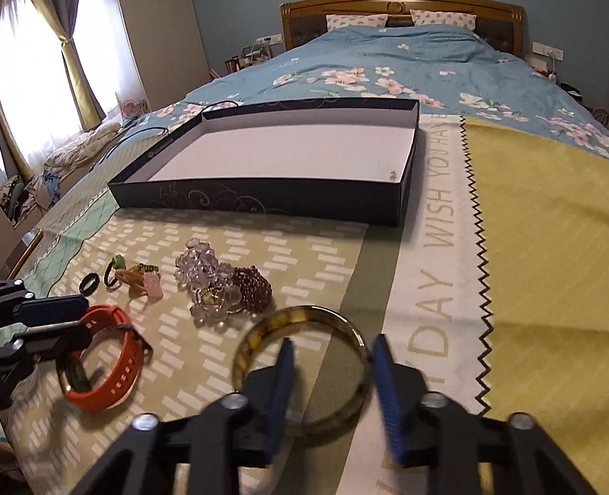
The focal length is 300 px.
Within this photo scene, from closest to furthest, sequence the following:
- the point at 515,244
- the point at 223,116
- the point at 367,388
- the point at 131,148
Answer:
the point at 367,388, the point at 515,244, the point at 223,116, the point at 131,148

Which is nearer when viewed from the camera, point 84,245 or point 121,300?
point 121,300

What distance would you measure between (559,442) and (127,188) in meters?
0.370

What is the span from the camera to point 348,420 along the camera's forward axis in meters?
0.104

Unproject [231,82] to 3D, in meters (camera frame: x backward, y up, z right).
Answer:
(-1.174, 0.744, -0.339)

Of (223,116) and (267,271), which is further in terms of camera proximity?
(223,116)

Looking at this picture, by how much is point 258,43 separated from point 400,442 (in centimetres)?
286.8

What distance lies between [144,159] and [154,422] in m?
0.334

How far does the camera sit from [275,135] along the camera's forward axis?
1.088ft

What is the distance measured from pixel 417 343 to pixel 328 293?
0.177 ft

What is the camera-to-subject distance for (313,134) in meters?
0.312

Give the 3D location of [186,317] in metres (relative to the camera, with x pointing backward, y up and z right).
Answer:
(-0.161, -0.039, -0.069)

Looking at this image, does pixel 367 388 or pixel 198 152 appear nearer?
pixel 367 388

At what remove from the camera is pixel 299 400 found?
115 millimetres

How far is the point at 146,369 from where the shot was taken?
139 millimetres

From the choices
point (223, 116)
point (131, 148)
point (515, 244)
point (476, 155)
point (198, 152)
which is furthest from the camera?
point (131, 148)

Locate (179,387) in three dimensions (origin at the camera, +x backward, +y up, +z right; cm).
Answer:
(-12.9, -6.8, -6.4)

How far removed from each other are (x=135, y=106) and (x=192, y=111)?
1.716 meters

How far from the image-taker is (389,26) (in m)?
1.599

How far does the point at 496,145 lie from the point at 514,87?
88.0 cm

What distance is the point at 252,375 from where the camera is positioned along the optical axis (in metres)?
0.094

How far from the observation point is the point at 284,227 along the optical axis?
0.668ft

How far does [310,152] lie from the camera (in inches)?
11.02
